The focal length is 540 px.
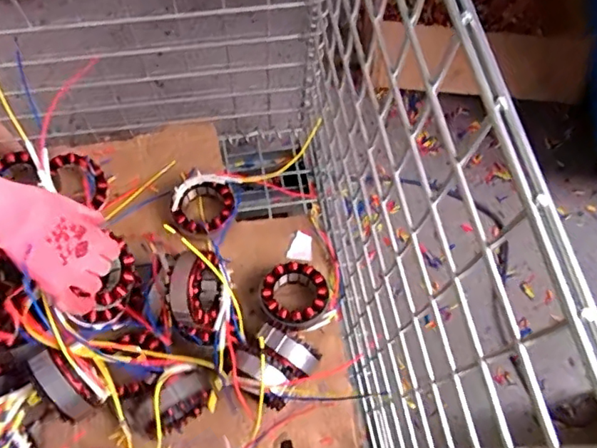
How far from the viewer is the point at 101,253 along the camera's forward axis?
21.50 inches

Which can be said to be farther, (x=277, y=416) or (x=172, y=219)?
(x=172, y=219)

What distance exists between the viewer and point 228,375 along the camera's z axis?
0.599m

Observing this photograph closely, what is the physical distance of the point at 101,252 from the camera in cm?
54.5

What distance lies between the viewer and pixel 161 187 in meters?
0.775

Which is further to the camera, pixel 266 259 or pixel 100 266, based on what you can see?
pixel 266 259

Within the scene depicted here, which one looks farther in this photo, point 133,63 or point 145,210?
point 145,210

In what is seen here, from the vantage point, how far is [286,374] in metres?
0.605

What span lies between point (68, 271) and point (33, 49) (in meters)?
0.259

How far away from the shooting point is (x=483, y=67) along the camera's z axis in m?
0.252

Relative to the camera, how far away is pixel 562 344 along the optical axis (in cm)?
82.5

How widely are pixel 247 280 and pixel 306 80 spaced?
27.9 cm

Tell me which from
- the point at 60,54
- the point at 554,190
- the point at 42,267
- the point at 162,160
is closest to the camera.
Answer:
the point at 42,267

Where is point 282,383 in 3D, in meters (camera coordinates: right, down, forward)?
(-0.017, 0.176, 0.592)

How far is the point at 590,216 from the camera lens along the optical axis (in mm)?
931

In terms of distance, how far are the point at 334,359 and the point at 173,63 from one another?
1.367 feet

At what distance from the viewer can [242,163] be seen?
0.839 m

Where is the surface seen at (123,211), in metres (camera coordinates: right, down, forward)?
(-0.239, -0.017, 0.751)

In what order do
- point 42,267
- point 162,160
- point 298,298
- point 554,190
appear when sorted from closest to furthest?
point 42,267, point 298,298, point 162,160, point 554,190

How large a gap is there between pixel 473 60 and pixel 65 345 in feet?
1.566

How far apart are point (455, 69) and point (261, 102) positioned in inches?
14.50

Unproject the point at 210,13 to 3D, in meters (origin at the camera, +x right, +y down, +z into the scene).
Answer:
(-0.095, -0.227, 0.599)

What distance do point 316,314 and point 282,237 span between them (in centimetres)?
13.6
